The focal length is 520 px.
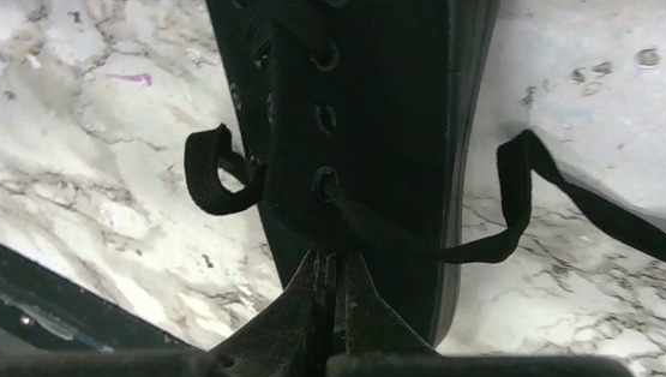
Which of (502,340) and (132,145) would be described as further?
(132,145)

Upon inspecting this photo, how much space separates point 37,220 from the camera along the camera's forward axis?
1.145ft

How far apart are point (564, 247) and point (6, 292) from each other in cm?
43.7

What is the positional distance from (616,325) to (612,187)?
0.065 metres

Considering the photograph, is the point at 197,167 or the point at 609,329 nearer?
the point at 197,167

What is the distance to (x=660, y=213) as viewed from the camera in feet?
0.553

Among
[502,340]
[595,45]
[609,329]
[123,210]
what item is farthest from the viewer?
[123,210]

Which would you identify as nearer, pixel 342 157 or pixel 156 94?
pixel 342 157

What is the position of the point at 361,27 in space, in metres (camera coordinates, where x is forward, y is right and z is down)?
(0.128, 0.007, -0.040)

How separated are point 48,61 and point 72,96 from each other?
0.062 feet

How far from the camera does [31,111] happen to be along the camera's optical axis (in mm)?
286

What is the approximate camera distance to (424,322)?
0.565 feet

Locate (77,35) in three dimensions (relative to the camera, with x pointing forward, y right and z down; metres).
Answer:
(0.240, -0.115, -0.069)

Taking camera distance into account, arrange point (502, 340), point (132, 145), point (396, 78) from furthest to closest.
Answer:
1. point (132, 145)
2. point (502, 340)
3. point (396, 78)

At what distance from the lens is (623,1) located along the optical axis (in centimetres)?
14.1

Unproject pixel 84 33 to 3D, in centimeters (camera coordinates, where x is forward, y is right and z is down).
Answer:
(23.7, -11.0, -6.9)

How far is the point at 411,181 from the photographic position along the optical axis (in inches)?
5.51

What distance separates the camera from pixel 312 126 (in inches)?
5.67

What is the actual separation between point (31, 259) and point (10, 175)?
8.5 centimetres

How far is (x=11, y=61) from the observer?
0.888 feet

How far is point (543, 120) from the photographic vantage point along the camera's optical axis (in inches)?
6.66

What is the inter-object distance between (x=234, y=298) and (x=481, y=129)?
18.3 cm

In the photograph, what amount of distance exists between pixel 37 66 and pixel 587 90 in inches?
9.83
